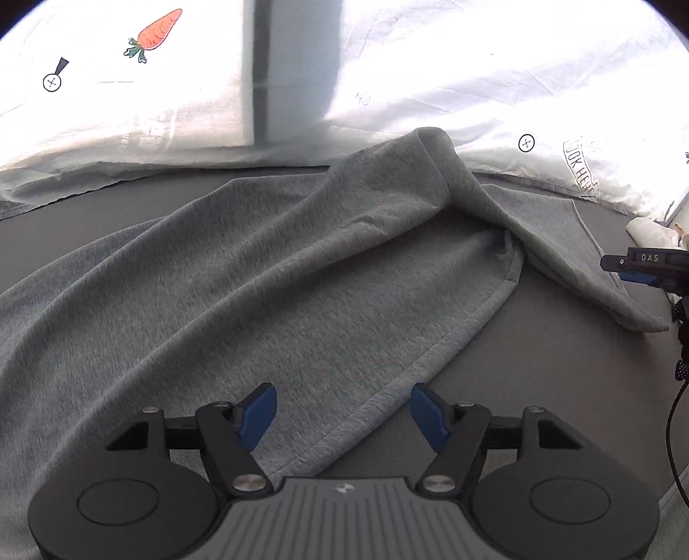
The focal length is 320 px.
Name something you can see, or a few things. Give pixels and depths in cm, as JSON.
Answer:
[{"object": "grey knit garment", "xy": [267, 275], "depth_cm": 19.7}]

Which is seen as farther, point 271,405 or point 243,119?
point 243,119

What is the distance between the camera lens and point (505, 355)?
0.209m

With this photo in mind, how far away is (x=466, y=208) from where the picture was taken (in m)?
0.260

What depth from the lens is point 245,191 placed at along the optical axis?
0.245 metres

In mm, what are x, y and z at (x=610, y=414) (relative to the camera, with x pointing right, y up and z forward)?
(223, -84, 189)

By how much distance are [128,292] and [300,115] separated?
0.229 meters

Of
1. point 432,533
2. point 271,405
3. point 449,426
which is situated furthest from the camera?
point 271,405

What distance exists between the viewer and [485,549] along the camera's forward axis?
0.130 feet

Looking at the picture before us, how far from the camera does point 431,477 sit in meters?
0.061

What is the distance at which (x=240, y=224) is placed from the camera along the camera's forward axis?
0.809 ft

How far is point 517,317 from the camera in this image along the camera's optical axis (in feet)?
0.755

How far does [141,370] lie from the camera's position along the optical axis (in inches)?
6.25

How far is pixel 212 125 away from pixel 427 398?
0.324 meters

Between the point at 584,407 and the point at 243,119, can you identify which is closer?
the point at 584,407

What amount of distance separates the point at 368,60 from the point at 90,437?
14.47 inches

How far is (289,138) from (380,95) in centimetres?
10.4

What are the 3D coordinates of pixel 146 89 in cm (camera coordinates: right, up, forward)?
(-20.0, 22.8, 22.2)
